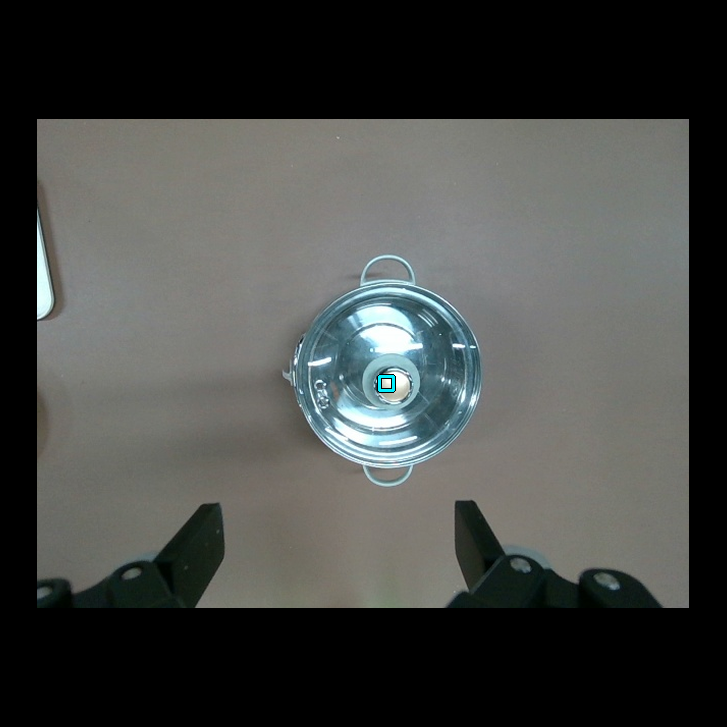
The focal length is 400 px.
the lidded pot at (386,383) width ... 25 centimetres.
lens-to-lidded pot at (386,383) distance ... 46 centimetres.
